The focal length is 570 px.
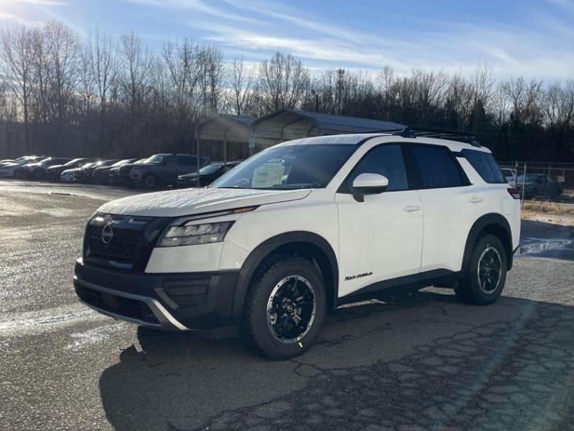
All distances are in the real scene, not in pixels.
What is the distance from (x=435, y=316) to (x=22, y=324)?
4279mm

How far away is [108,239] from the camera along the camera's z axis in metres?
4.57

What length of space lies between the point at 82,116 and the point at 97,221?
215ft

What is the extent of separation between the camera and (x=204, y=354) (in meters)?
4.90

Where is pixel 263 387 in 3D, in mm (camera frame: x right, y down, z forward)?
(-169, 1249, 4173)

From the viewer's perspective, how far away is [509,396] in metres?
4.12

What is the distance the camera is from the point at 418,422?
3.66 metres

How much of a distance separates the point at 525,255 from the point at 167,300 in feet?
28.1

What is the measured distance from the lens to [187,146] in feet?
165

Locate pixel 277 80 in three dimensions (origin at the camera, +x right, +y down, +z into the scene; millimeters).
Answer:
(-1106, -16033, 68300)

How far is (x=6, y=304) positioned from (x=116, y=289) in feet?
9.26

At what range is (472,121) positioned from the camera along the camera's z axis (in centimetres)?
6157

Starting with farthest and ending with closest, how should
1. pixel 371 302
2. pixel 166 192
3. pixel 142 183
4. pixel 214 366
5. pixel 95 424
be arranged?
pixel 142 183
pixel 371 302
pixel 166 192
pixel 214 366
pixel 95 424

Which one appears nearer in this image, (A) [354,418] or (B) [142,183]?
(A) [354,418]

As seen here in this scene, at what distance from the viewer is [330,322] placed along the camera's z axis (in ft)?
19.5

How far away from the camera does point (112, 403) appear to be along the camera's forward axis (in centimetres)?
387

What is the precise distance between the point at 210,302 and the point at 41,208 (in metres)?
15.0

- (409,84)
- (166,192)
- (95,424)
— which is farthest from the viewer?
(409,84)

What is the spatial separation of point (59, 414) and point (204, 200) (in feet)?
6.01

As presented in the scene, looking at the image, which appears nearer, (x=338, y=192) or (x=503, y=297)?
(x=338, y=192)

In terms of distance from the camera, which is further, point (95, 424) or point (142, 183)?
point (142, 183)

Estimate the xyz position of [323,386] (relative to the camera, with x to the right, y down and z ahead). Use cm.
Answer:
(27, 125, 421)

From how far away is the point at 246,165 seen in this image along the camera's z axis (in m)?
6.17
